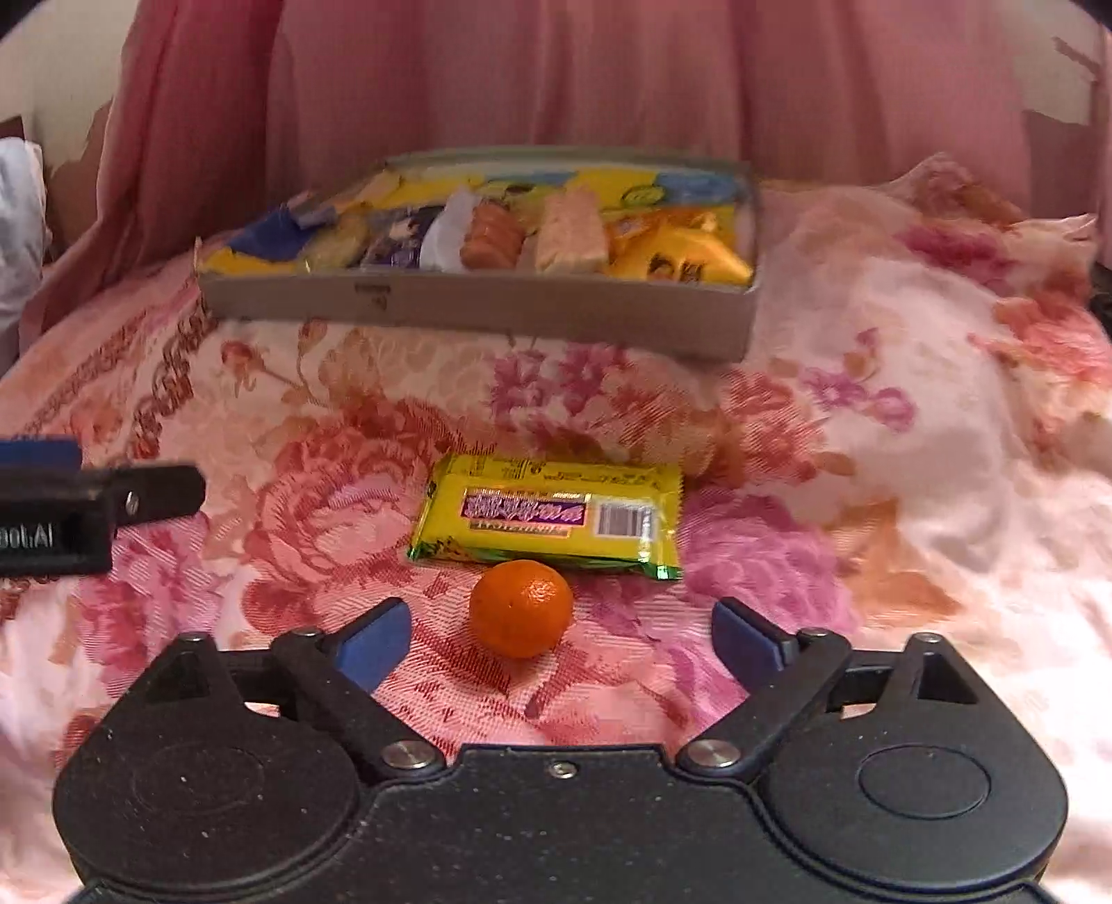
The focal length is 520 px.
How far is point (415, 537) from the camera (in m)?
0.209
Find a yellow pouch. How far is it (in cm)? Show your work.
Position in the image: (488, 510)
Edge pixels: (422, 509), (677, 522)
Span in the image = sqrt((677 - 422)^2 + (522 - 509)^2) = 255 px
True span ≈ 10.8 cm
Depth = focal length * true span / span in the image = 520 * 10.8 / 255 = 22.0 cm
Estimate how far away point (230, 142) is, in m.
0.461
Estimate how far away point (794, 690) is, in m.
0.070
